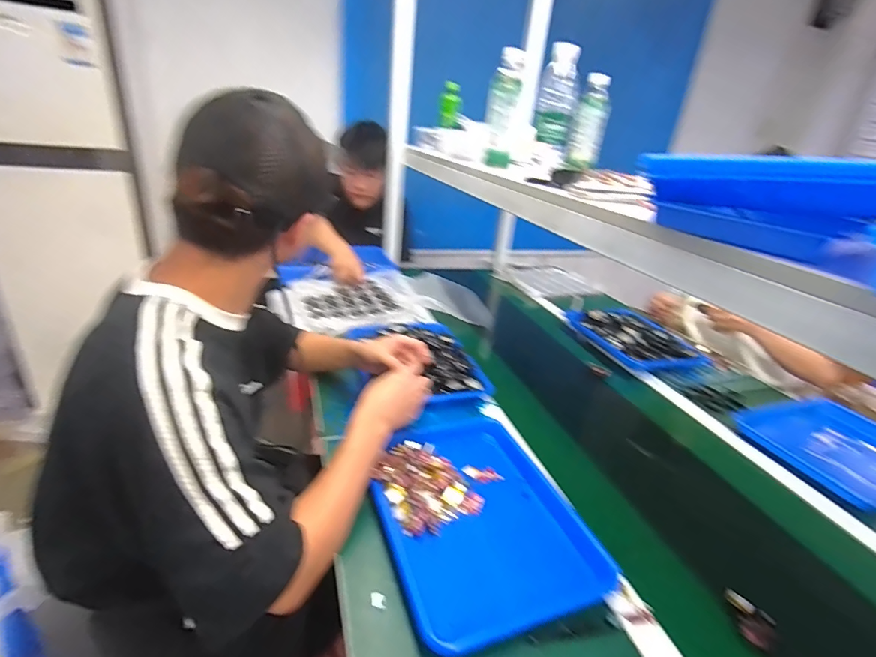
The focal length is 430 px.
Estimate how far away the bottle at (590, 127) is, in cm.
102.7
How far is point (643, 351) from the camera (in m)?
1.16
